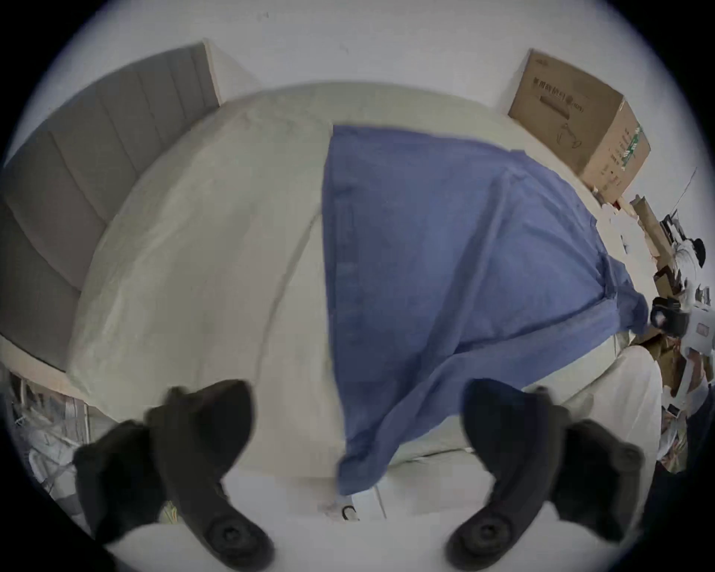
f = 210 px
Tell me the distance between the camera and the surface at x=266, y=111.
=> 41.6 cm
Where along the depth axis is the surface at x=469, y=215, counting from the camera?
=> 23.3 cm
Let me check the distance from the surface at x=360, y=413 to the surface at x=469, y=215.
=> 24.8 cm
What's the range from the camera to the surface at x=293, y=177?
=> 25.3 cm
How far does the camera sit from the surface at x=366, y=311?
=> 17.3 cm
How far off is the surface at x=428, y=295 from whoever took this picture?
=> 18.2 cm
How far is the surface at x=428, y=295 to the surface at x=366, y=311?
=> 5.8 cm
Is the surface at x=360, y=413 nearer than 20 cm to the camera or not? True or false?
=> true
